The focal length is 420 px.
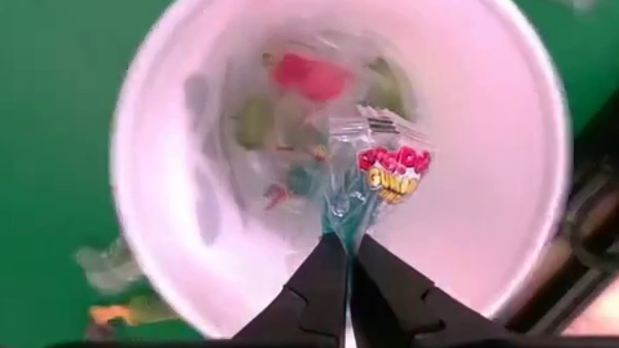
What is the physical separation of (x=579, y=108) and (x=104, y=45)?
27.8 cm

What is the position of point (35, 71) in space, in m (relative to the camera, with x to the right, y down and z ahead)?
(-0.157, -0.059, 0.241)

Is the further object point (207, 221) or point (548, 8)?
point (548, 8)

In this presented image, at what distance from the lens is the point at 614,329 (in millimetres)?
292

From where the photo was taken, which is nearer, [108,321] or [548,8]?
[548,8]

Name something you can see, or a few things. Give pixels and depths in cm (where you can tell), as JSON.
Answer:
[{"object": "white bucket", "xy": [499, 64], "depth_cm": 14.9}, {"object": "clear-wrapped sweet", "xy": [382, 166]}]

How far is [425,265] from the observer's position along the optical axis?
0.18 m

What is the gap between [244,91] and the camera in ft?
0.75

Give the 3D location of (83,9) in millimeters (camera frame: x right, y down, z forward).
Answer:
(-125, -91, 232)

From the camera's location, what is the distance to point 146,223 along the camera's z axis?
0.15 m

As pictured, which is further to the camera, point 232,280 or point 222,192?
point 222,192

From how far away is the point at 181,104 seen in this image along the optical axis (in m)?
0.17

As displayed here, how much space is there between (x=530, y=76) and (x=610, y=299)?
230 mm

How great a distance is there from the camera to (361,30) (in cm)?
21.0

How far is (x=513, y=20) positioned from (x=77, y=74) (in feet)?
0.74

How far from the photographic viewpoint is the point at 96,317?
28.3 centimetres

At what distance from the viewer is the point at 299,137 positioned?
23.5 cm

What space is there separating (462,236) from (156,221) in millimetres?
123
